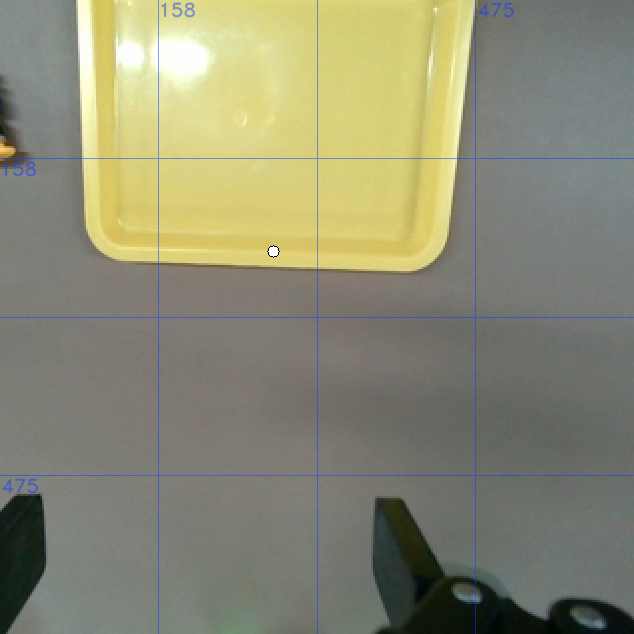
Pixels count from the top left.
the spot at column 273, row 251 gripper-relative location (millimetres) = right by 35, up by 67, forward by 378
